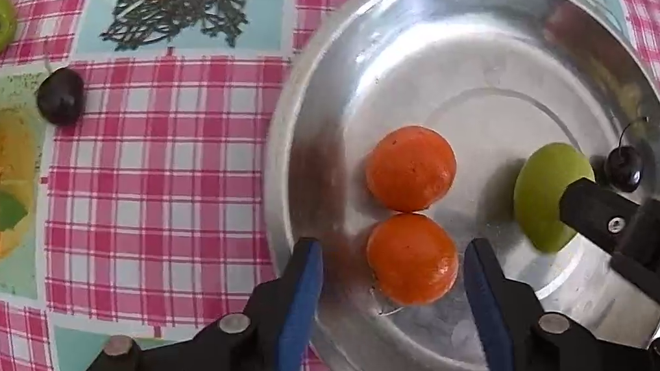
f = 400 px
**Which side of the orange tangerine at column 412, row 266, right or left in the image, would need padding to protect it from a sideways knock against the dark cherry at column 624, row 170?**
right

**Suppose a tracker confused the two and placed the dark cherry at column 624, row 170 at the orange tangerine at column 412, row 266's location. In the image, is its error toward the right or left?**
left

